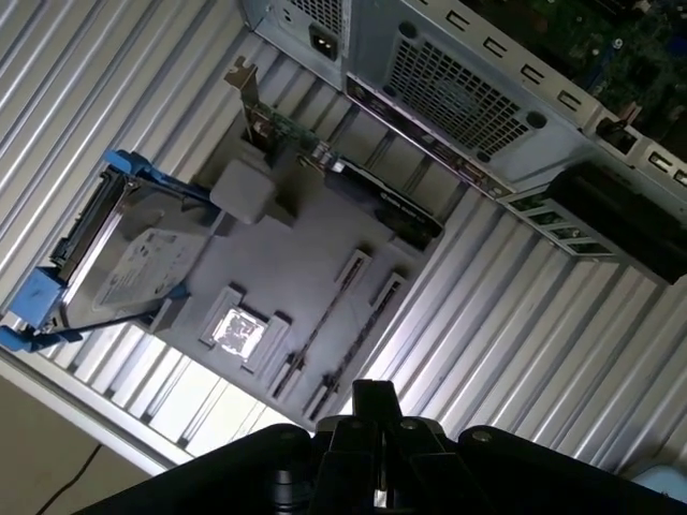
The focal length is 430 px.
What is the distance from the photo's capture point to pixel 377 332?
37.1cm

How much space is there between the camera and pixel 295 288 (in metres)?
0.367

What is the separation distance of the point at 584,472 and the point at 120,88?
424 millimetres

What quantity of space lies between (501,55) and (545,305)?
24.6cm

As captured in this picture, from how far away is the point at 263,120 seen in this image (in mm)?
297

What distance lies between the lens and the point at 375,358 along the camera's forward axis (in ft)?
1.236

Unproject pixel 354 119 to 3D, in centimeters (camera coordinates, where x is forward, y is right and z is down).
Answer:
(37.3, 0.9, -12.5)

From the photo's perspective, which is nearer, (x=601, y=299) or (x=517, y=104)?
(x=517, y=104)

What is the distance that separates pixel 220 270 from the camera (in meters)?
0.366

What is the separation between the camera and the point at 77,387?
37.7 centimetres

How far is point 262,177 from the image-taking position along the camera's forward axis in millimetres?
230

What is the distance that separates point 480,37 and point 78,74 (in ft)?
1.143

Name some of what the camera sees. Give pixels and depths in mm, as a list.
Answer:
- ram (322, 320): 367 mm
- grey holder (311, 241): 366 mm

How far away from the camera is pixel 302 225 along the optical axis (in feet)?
1.200

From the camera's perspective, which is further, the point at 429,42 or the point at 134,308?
the point at 134,308

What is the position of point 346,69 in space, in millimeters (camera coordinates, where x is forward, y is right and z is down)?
(312, 1, -142)

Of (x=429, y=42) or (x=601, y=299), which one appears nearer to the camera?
(x=429, y=42)

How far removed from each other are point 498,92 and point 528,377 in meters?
0.263
